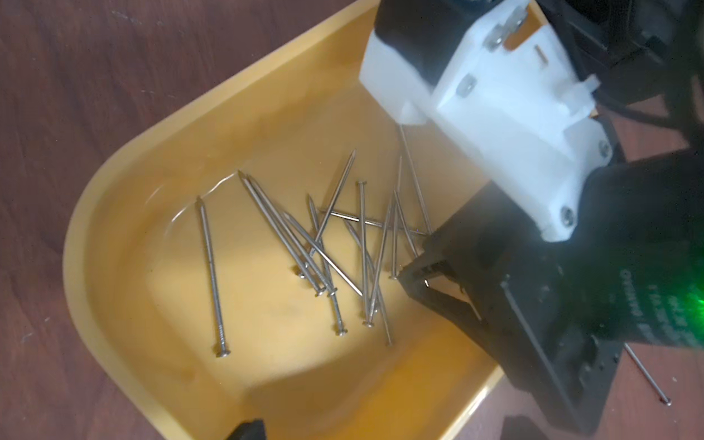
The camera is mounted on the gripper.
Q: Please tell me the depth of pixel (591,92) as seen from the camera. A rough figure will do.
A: Depth: 122mm.
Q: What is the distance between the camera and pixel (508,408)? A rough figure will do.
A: Close to 244mm.
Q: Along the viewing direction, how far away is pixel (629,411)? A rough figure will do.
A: Maybe 277mm.
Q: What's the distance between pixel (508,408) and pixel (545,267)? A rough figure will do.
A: I get 167mm.
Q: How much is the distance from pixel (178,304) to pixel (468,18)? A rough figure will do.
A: Estimated: 174mm.
